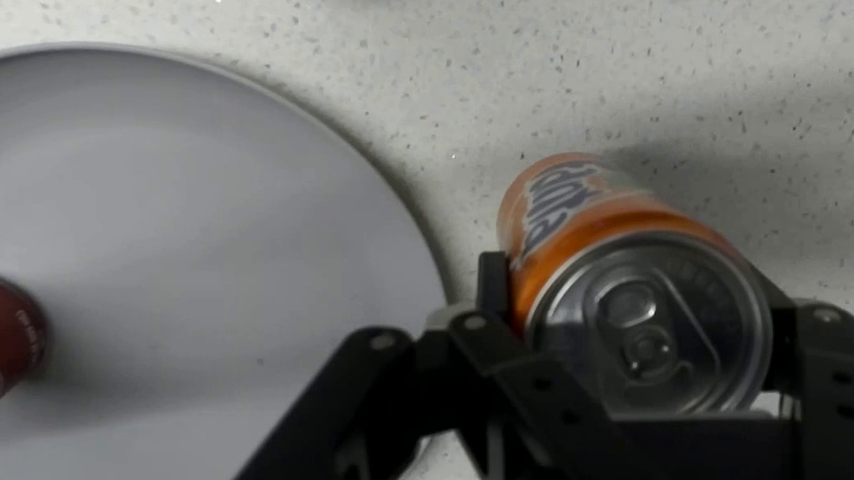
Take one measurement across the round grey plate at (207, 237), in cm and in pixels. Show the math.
Physical span ≈ 18.6 cm
Edge pixels: (14, 281), (439, 281)
Span in pixels = 439 - 14 = 425 px
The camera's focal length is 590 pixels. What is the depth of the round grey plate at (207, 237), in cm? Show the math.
Depth = focal length * physical span / span in pixels = 590 * 18.6 / 425 = 25.8 cm
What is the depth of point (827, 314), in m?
0.127
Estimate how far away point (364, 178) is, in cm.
25.0
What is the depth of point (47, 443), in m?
0.289
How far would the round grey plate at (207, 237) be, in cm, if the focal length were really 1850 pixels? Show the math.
Depth = focal length * physical span / span in pixels = 1850 * 18.6 / 425 = 81.0 cm
